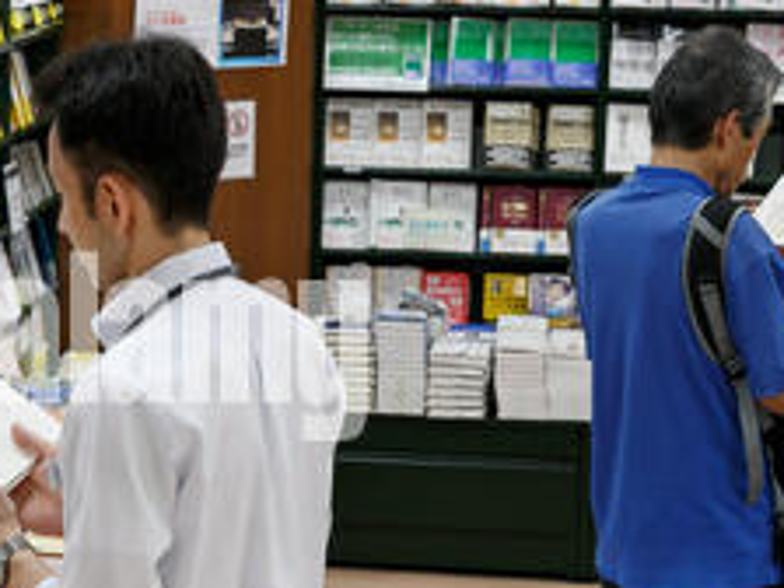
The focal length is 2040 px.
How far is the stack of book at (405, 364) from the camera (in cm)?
728.1
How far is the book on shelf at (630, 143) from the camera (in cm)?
745.3
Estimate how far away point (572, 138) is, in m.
7.51
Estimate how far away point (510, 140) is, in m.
7.53
